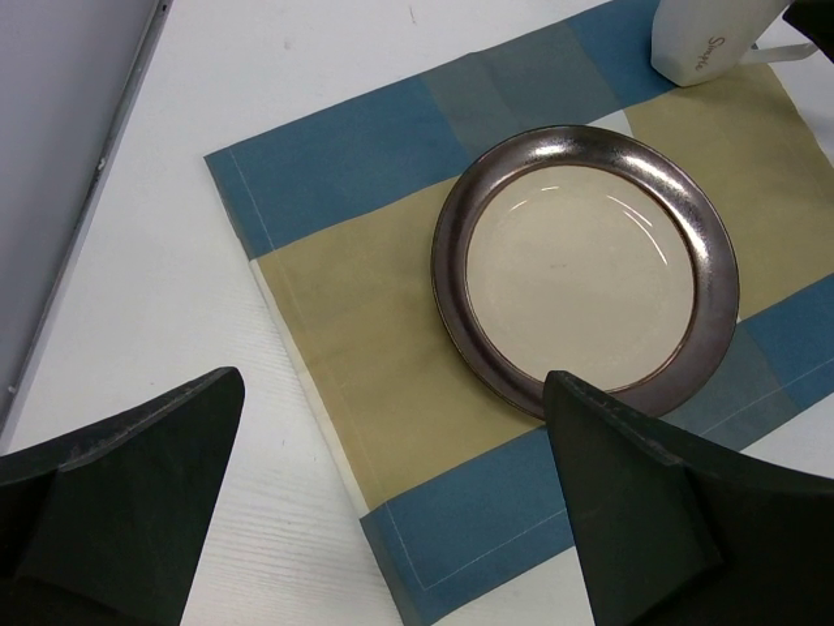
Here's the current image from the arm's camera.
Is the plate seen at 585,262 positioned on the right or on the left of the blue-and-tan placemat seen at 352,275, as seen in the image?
right
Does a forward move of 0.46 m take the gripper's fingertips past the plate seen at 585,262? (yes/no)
yes
